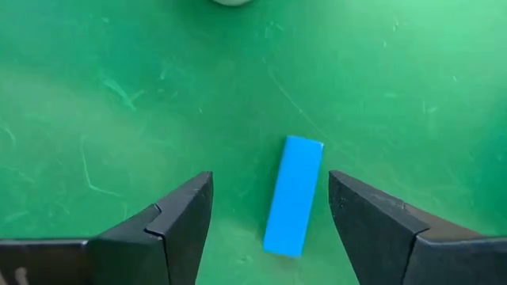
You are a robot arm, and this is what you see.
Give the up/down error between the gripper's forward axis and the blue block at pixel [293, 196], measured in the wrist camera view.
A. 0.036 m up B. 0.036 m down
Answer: B
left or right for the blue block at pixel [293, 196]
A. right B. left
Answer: A
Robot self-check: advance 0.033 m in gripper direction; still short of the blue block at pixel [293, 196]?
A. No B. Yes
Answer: B
